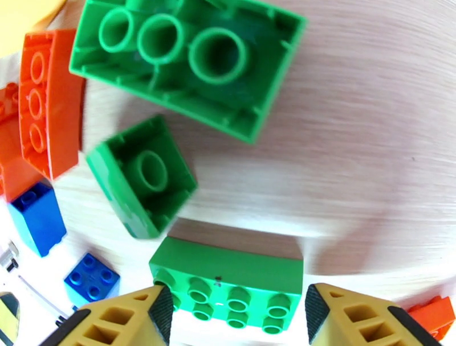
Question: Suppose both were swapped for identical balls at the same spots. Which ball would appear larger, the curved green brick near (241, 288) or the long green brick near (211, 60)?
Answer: The long green brick

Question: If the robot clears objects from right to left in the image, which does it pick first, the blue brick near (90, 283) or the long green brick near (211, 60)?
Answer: The long green brick

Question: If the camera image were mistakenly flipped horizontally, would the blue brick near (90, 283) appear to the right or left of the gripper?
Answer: Right

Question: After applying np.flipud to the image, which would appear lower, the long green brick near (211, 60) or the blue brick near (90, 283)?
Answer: The long green brick

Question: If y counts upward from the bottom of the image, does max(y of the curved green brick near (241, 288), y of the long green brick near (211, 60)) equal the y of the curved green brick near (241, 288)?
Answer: No

